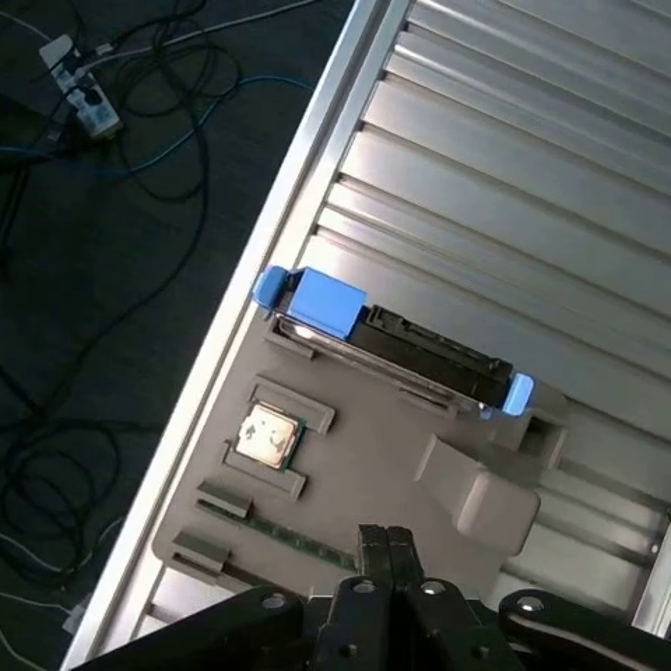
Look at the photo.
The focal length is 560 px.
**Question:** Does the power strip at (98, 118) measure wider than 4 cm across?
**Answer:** Yes

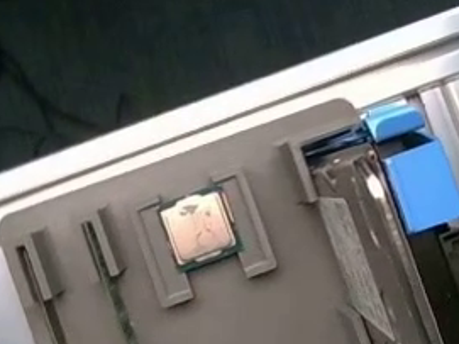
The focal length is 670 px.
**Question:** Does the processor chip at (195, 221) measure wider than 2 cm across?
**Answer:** Yes

